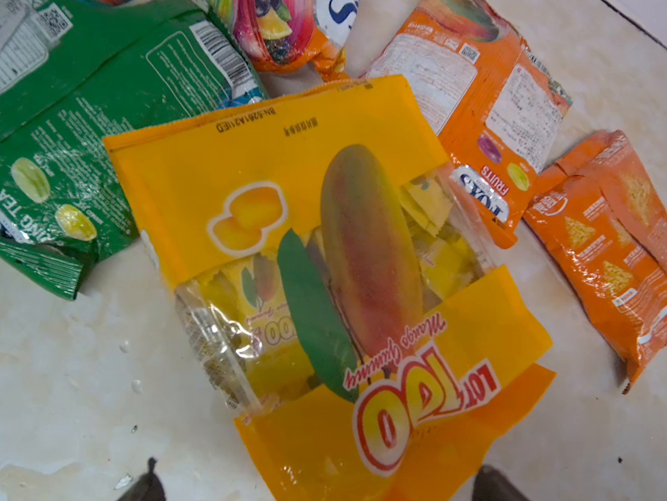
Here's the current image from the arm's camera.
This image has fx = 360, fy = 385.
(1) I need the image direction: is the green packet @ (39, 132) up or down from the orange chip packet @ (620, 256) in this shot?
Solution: up
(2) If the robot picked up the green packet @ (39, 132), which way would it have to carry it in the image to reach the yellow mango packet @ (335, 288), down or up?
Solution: down
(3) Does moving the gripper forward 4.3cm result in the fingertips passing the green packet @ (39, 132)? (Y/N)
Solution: N
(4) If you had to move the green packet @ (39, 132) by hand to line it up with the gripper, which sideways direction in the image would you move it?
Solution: right
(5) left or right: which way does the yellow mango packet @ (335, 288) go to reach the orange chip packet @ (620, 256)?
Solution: right
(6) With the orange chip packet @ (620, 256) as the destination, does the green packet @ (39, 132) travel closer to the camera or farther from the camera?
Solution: farther
